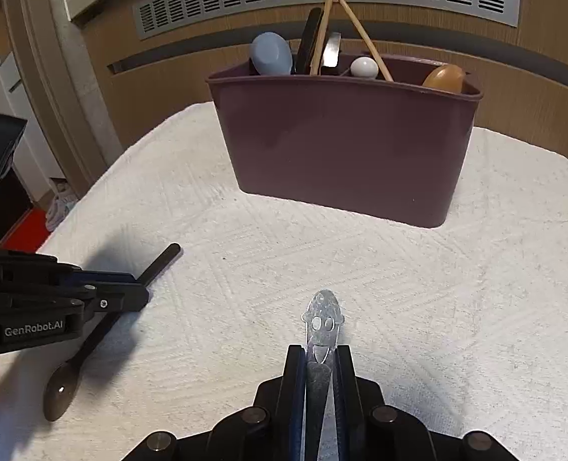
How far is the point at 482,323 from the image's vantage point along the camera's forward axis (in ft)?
0.49

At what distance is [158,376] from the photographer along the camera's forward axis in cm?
15.9

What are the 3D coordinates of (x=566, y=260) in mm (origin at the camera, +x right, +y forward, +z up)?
(217, 165, -14)

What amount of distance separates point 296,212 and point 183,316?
116 millimetres

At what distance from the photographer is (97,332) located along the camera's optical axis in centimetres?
18.6

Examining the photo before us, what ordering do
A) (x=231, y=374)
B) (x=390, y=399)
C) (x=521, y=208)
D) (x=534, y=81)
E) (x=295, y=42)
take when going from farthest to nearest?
(x=295, y=42), (x=534, y=81), (x=521, y=208), (x=231, y=374), (x=390, y=399)

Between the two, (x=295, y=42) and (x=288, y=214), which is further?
(x=295, y=42)

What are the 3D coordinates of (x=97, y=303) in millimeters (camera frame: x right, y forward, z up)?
(-113, 158, -39)

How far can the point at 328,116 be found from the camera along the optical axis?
18.6cm

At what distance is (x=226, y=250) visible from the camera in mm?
224

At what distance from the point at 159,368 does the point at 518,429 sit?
207mm

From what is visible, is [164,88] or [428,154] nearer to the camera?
[428,154]

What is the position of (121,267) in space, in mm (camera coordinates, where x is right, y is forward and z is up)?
(-136, 231, -26)

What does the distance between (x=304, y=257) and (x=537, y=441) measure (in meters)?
0.19

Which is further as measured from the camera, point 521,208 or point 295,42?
point 295,42

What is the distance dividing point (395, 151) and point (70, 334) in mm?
216

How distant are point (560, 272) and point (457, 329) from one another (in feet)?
0.36

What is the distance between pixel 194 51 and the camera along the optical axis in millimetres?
461

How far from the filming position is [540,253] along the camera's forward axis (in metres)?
0.17

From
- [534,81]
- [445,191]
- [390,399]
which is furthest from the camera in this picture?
[534,81]

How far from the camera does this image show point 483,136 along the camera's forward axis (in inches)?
12.10

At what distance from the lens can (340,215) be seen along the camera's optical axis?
0.763ft

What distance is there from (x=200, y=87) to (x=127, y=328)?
0.45m
